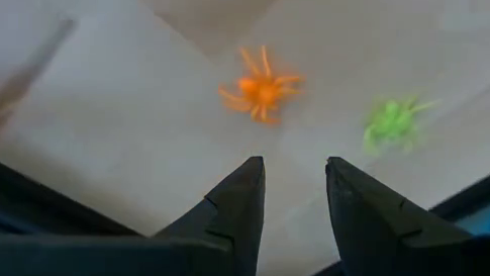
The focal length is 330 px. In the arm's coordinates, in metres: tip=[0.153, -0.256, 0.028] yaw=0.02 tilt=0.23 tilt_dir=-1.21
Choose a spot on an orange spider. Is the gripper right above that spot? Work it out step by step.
Orange spider: at (261, 89)
Going straight down, the gripper lands at: (285, 113)
Error right in the image ≈ -0.011 m
Error up in the image ≈ 0.012 m
Image right, in the arm's axes = (cos(yaw), sin(yaw)) = (cos(0.02), sin(0.02)) = (1.000, 0.020)
Image up, in the arm's axes = (-sin(yaw), cos(yaw)) = (-0.020, 1.000)
Move = error right · image right + error up · image up = -0.011 · (1.000, 0.020) + 0.012 · (-0.020, 1.000) = (-0.011, 0.012) m
Target = tip + move = (0.153, -0.256) + (-0.011, 0.012) = (0.142, -0.244) m
Distance to move = √((-0.011)² + 0.012²) = 0.016 m
Lined up (within 0.02 m)? 0.016 < 0.02, so yes
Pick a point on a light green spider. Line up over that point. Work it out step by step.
Light green spider: at (391, 121)
Going straight down, the gripper lands at: (285, 113)
Error right in the image ≈ 0.048 m
Error up in the image ≈ -0.006 m
Image right, in the arm's axes = (cos(yaw), sin(yaw)) = (cos(0.02), sin(0.02)) = (1.000, 0.020)
Image up, in the arm's axes = (-sin(yaw), cos(yaw)) = (-0.020, 1.000)
Move = error right · image right + error up · image up = 0.048 · (1.000, 0.020) + (-0.006) · (-0.020, 1.000) = (0.048, -0.005) m
Target = tip + move = (0.153, -0.256) + (0.048, -0.005) = (0.201, -0.261) m
Distance to move = √(0.048² + (-0.005)²) = 0.048 m
Lined up to begin with (within 0.02 m)? 0.048 ≥ 0.02, so no
